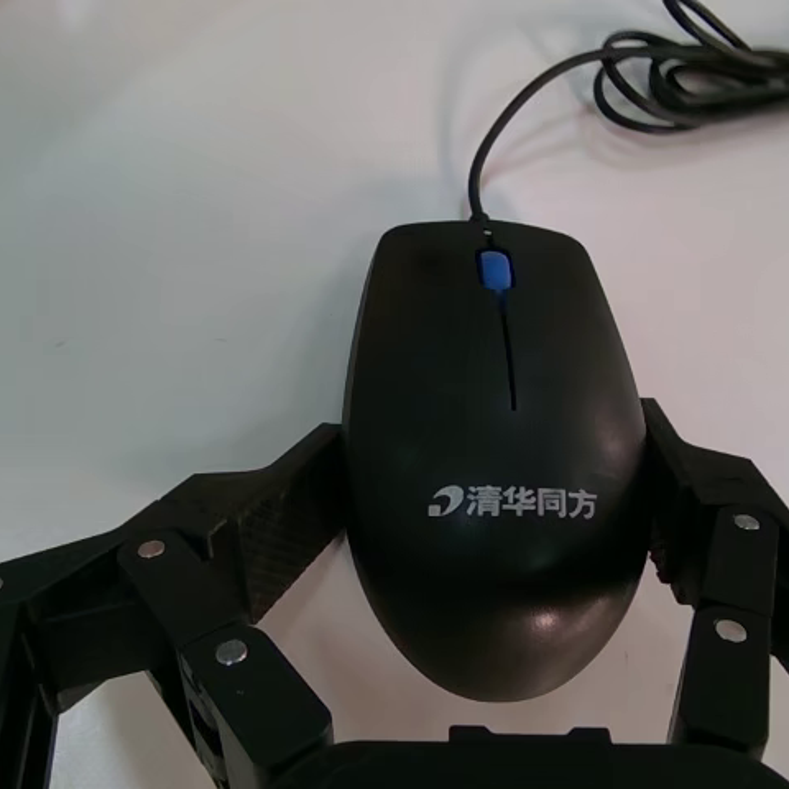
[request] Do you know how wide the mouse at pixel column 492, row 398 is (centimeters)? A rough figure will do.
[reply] Maybe 5 centimeters.
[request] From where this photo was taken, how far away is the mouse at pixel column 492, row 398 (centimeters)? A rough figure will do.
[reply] That's 13 centimeters.
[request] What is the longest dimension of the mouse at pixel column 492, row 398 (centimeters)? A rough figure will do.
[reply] Around 10 centimeters long.
